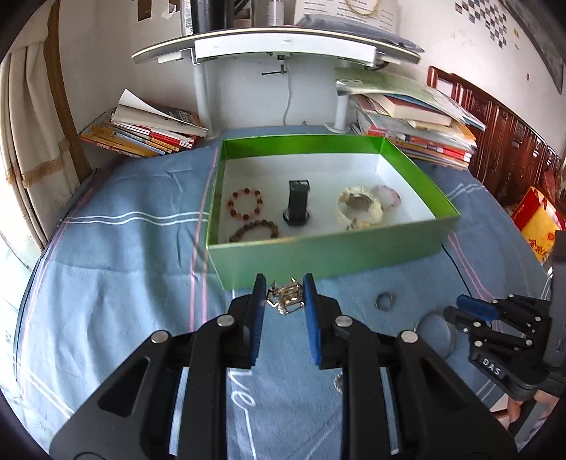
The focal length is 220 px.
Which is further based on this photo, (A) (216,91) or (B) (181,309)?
(A) (216,91)

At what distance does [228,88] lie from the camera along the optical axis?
0.48m

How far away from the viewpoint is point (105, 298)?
0.629 ft

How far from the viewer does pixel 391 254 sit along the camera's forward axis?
216 millimetres

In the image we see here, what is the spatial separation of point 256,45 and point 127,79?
18.03 inches

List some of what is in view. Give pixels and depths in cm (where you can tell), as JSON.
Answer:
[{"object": "green box", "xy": [318, 253], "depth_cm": 18.8}, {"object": "black watch", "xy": [298, 207], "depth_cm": 24.0}, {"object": "red bead bracelet", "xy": [245, 203]}, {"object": "brown bead bracelet", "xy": [254, 229]}, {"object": "blue cloth", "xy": [124, 255], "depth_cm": 23.8}]

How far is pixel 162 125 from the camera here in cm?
37.2

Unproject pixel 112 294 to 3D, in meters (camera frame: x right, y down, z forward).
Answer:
(-0.209, 0.086, 0.197)

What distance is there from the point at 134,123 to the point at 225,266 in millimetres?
370

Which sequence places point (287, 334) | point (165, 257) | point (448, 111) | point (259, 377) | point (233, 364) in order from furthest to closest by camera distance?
point (448, 111), point (165, 257), point (287, 334), point (259, 377), point (233, 364)

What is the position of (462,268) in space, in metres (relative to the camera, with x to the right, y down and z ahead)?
(0.255, 0.062, 0.225)

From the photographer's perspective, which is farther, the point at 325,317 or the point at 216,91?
the point at 216,91

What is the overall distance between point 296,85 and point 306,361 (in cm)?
59.3

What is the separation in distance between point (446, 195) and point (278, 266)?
370mm

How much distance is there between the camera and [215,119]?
532mm

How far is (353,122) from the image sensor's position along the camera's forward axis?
544mm

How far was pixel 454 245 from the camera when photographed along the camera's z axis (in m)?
0.25

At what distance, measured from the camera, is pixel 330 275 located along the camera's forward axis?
8.84 inches
